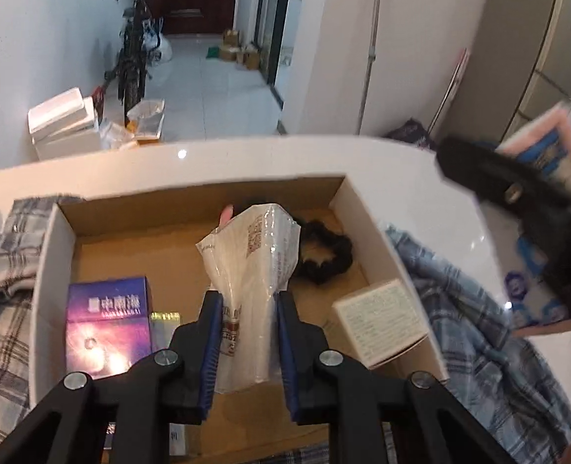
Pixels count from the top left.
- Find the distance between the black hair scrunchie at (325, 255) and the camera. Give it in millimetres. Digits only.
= 243
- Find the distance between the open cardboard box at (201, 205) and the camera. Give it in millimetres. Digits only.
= 229
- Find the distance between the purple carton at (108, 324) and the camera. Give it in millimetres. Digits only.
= 136
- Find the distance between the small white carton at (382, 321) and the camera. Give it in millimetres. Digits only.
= 163
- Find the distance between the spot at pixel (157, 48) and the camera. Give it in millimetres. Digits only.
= 2145
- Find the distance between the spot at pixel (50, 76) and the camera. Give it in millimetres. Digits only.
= 982
